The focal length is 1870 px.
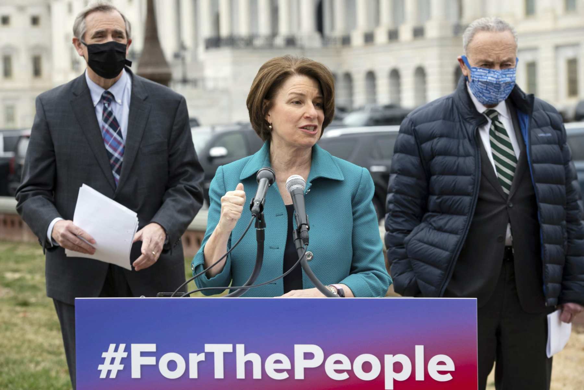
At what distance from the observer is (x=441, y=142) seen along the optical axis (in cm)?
886

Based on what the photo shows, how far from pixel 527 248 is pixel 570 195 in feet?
1.57

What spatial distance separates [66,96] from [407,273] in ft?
6.18

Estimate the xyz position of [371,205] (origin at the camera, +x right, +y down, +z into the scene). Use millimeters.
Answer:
(309, 42, 7258)

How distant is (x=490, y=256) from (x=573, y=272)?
0.46 metres

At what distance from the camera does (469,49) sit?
8789 mm

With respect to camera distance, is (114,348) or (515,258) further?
(515,258)

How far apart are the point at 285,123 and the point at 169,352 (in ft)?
4.65

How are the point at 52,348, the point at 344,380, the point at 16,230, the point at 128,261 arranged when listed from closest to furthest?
the point at 344,380 → the point at 128,261 → the point at 52,348 → the point at 16,230

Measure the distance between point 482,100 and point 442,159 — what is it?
335mm

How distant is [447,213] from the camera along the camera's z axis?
8.80 meters

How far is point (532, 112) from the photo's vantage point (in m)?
8.80

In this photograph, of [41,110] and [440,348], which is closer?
[440,348]

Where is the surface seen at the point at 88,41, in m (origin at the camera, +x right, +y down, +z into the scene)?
(-0.96, -0.73, 8.85)

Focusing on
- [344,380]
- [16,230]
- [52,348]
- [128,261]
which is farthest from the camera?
[16,230]

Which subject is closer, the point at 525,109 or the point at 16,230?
the point at 525,109

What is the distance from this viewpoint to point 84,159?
340 inches

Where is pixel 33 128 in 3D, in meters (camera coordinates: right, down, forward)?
(-1.21, -0.31, 8.77)

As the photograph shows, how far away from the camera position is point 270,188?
712 cm

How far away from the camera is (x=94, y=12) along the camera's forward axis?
8805mm

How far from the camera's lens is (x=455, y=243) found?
28.3 ft

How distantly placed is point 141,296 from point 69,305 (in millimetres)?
2989

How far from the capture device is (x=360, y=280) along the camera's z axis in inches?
274
